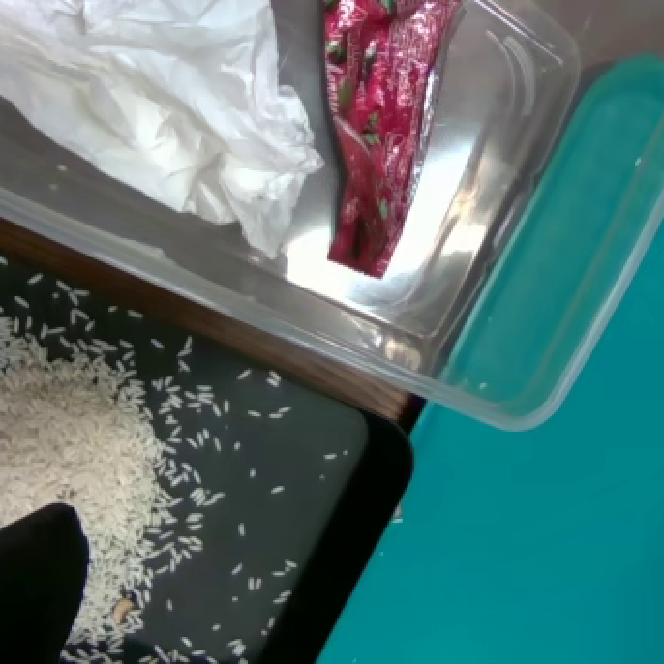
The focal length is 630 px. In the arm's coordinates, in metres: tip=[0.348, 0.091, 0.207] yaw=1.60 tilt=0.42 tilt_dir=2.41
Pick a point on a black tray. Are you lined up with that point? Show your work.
Black tray: at (320, 500)
Going straight down, the gripper lands at: (254, 324)
Error right in the picture ≈ 0.031 m
Error up in the picture ≈ -0.094 m
Picture right, in the arm's axes = (cos(yaw), sin(yaw)) = (cos(1.60), sin(1.60)) = (-0.029, 1.000)
Picture up, in the arm's axes = (-sin(yaw), cos(yaw)) = (-1.000, -0.029)
Move = error right × picture right + error up × picture up = 0.031 × (-0.029, 1.000) + (-0.094) × (-1.000, -0.029) = (0.093, 0.034) m
Goal = tip + move = (0.348, 0.091) + (0.093, 0.034) = (0.441, 0.125) m
Length of the move = √(0.093² + 0.034²) = 0.099 m
Lined up (within 0.02 m)? 0.099 ≥ 0.02, so no
